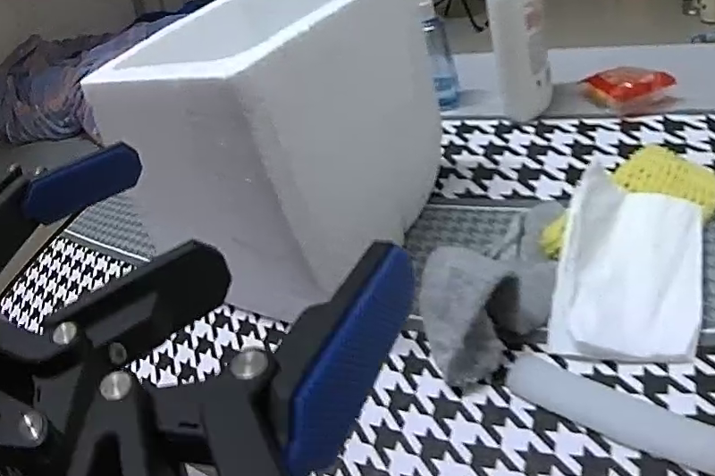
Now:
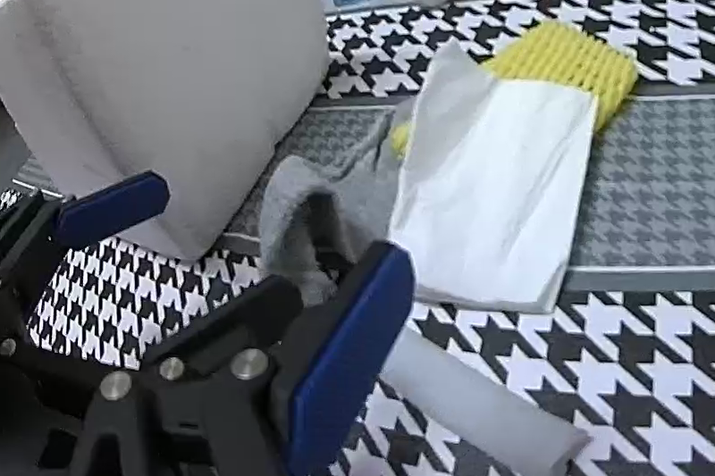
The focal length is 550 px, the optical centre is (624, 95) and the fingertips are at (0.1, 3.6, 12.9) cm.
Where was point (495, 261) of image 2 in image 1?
[647, 328]
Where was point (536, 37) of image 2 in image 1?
[644, 158]
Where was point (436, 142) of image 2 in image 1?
[591, 240]
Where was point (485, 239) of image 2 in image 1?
[637, 312]
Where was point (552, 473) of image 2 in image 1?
out of view
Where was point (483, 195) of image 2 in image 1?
[631, 280]
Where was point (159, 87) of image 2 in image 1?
[331, 179]
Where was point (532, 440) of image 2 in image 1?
[699, 447]
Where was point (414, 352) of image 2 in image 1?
[588, 396]
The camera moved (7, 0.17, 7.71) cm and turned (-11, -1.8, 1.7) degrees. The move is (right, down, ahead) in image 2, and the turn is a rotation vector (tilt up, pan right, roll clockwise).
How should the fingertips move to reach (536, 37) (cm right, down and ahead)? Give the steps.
Match in image 1: (644, 158)
Lens distortion: small
Corrected for the turn = (644, 158) rotated by (11, 1.8, -1.7) degrees = (662, 51)
Parallax in x = 662 - 536 = 126 px
Pixels from centre = 662 - 624 = 38 px
Depth = (focal length * move right - pixels from centre * move ahead) / parallax = (550 * 7 - 38 * 7.71) / 126 = (3850 - 292.98) / 126 = 3557.02 / 126 = 28.2 cm
Right of the camera = (x - centre x) * depth / focal length = (536 - 624) * 28.2 / 550 = -4.5 cm
Down from the camera = (y - centre y) * depth / focal length = (37 - 95) * 28.2 / 550 = -3.0 cm
From the fingertips = (right, down, depth) - fingertips = (-4.5, -3.0, 28.2) - (0.1, 3.6, 12.9) = (-4.6, -6.6, 15.3) cm
Would closing now pinch that exact spot? no
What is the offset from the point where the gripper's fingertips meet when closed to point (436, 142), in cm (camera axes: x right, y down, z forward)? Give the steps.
Match in image 1: (591, 240)
Lens distortion: small
Corrected for the turn = (591, 240) rotated by (11, 1.8, -1.7) degrees = (612, 132)
Parallax in x = 612 - 436 = 176 px
Pixels from centre = 612 - 624 = -12 px
Depth = (focal length * move right - pixels from centre * move ahead) / parallax = (550 * 7 - (-12) * 7.71) / 176 = (3850 - (-92.52)) / 176 = 3942.52 / 176 = 22.4 cm
Right of the camera ~ -8.0 cm
Down from the camera ~ 2.0 cm
From the fingertips = (right, down, depth) - fingertips = (-8.0, 2.0, 22.4) - (0.1, 3.6, 12.9) = (-8.1, -1.6, 9.5) cm
Would closing now pinch that exact spot? no
